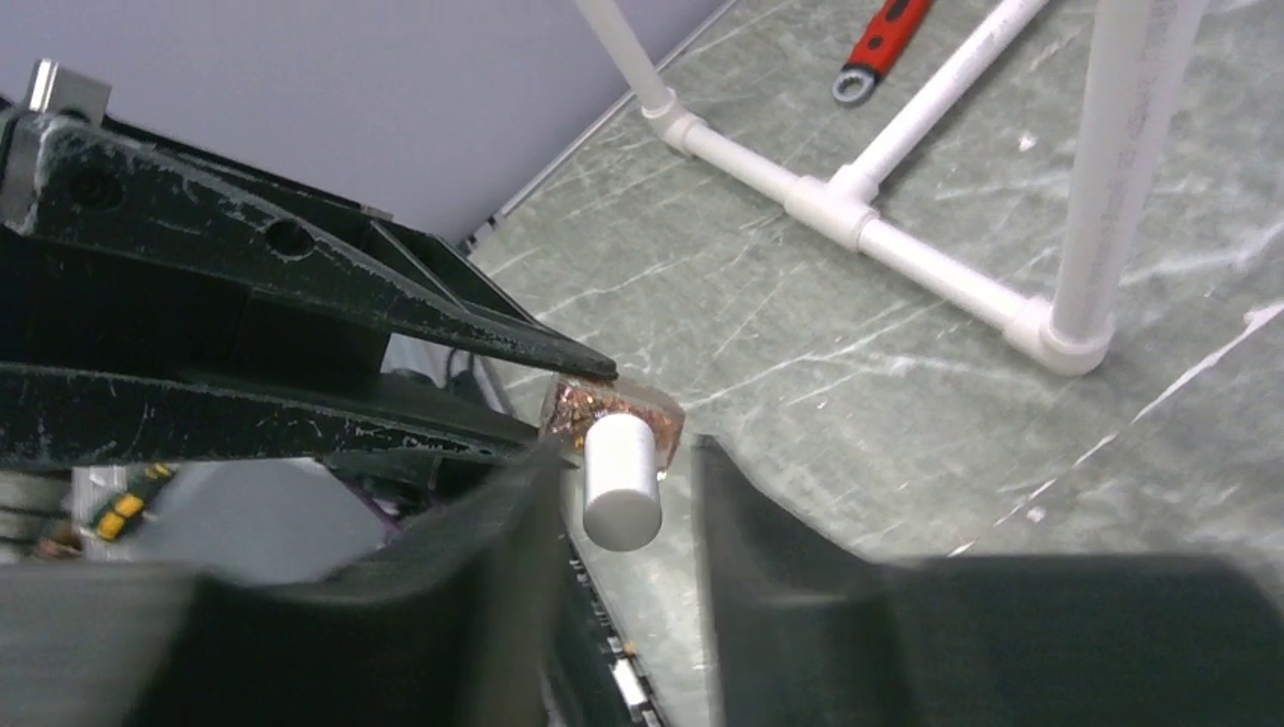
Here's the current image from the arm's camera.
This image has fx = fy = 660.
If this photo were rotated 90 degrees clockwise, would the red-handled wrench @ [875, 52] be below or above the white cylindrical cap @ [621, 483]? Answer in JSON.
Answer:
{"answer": "below"}
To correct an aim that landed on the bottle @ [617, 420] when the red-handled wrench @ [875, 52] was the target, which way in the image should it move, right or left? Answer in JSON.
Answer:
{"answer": "right"}
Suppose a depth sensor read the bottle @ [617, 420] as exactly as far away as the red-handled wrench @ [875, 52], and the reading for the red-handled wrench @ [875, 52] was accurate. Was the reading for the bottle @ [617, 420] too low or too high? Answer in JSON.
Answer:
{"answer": "too high"}
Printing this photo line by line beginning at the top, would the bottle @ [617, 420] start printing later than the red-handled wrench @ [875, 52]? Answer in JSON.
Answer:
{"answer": "yes"}
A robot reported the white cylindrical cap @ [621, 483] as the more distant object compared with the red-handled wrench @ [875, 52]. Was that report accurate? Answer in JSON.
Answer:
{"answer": "no"}
